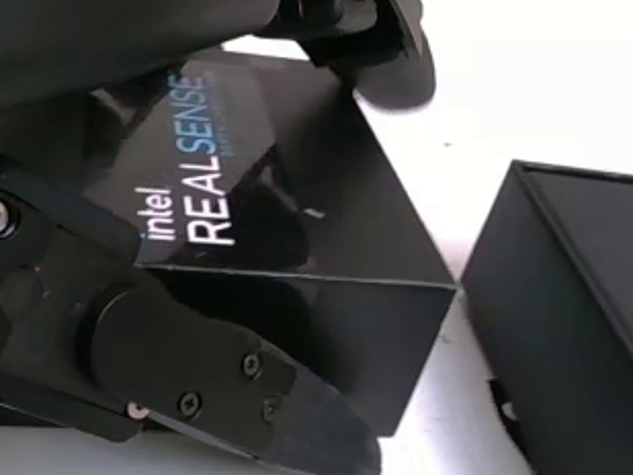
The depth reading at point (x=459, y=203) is 239 millimeters.
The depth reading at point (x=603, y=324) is 152 millimeters.
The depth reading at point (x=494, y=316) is 187 millimeters.
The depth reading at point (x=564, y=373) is 162 millimeters.
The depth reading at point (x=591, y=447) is 154 millimeters.
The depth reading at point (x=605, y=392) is 151 millimeters.
